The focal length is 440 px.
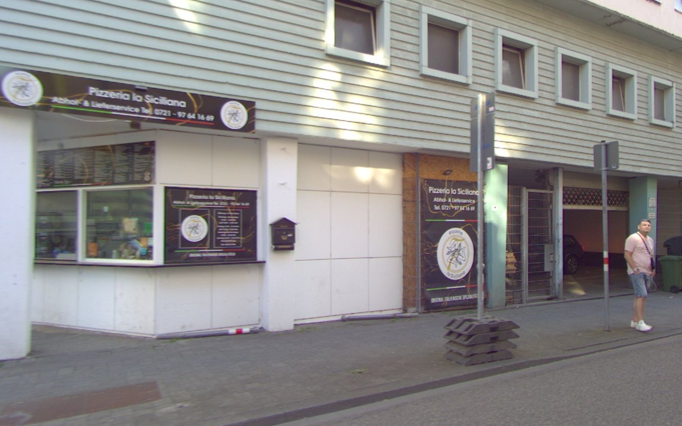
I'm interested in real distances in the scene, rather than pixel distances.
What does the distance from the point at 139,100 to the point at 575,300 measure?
907 cm

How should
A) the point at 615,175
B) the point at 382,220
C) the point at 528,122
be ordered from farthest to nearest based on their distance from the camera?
the point at 615,175, the point at 528,122, the point at 382,220

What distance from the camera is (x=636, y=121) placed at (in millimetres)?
11366

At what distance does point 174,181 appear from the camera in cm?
666

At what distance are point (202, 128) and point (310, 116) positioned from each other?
1.66 metres

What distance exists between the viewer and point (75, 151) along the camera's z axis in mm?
7113

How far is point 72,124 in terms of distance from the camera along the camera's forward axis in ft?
22.3

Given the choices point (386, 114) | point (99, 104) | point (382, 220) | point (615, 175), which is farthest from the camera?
point (615, 175)

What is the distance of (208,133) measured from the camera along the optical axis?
22.7 ft

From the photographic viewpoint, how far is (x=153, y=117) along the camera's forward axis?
6.16 meters

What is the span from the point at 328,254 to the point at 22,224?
4346mm

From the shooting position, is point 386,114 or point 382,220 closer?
point 386,114

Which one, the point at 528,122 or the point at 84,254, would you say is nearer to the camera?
the point at 84,254

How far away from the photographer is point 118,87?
578 centimetres

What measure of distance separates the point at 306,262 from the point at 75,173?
12.6 ft

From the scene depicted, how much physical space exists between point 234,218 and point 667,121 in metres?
12.0

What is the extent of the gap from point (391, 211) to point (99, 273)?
4993 millimetres

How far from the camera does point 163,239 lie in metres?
6.61

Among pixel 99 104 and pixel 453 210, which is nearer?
pixel 99 104

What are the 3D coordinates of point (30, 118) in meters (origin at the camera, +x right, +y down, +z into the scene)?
(-3.97, -1.16, 5.85)

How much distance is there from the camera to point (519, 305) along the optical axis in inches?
346

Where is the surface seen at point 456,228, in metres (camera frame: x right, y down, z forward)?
(2.32, 0.30, 8.86)

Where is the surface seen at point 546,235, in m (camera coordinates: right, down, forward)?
(4.96, 0.51, 10.55)
